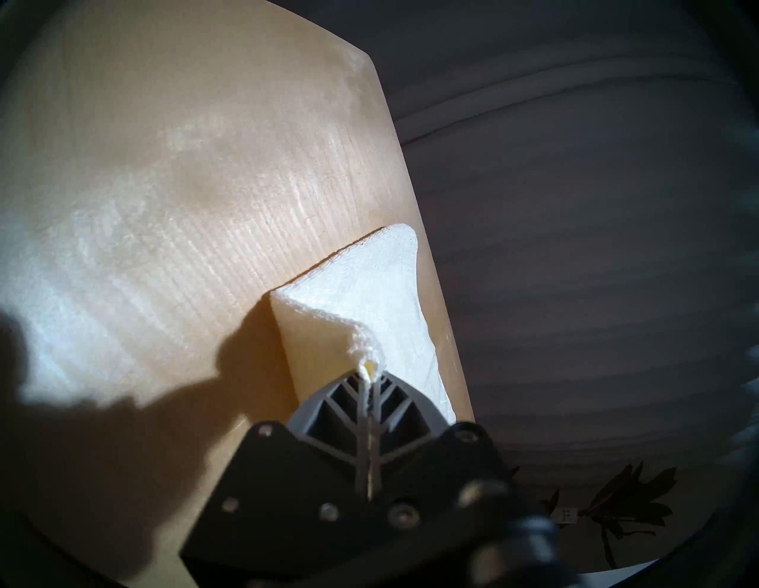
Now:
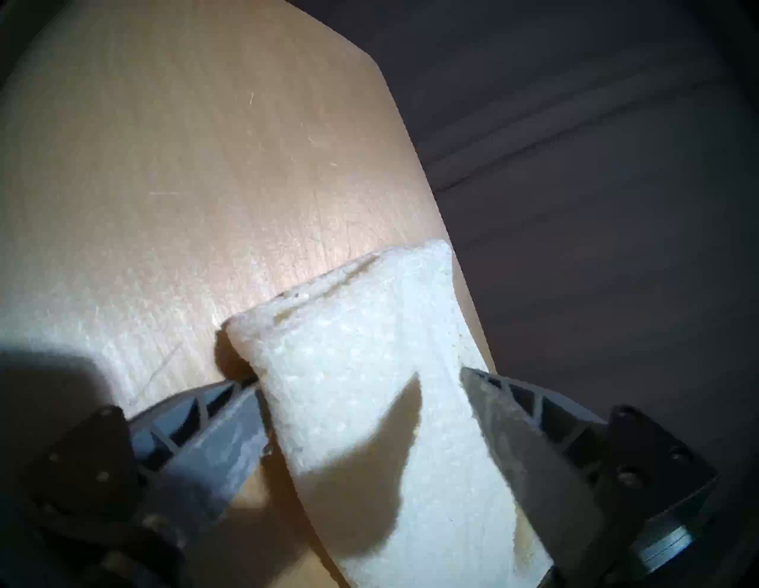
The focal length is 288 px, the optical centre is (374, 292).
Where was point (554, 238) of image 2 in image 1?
[496, 196]
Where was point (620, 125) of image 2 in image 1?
[565, 105]
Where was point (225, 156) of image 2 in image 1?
[321, 188]
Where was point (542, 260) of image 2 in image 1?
[485, 213]
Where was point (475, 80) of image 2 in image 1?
[444, 46]
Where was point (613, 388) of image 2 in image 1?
[533, 319]
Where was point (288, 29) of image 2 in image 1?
[325, 61]
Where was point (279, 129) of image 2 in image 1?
[336, 159]
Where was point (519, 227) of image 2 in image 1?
[469, 184]
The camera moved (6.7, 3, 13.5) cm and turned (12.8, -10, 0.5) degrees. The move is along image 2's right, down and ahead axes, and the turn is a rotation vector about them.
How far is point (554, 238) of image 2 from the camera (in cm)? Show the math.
Same point in image 1: (496, 196)
Lens distortion: too large to triangulate
Estimated depth ≈ 75.5 cm
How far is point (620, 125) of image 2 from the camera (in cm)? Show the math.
Same point in image 1: (565, 105)
Lens distortion: too large to triangulate
Estimated depth ≈ 59.7 cm
